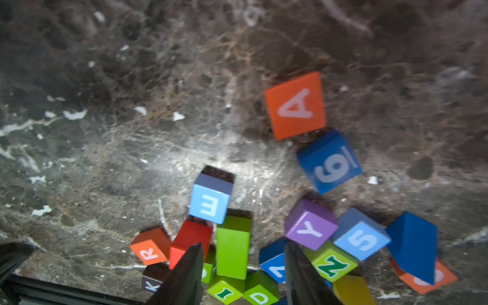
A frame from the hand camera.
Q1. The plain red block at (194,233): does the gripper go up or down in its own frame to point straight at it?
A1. Down

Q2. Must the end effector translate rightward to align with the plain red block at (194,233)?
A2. Nope

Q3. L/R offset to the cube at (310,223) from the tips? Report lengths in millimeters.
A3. Right by 52 mm

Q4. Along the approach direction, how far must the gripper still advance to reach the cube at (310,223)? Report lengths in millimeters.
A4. Approximately 34 mm

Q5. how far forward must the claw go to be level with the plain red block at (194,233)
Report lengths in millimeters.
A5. Approximately 46 mm

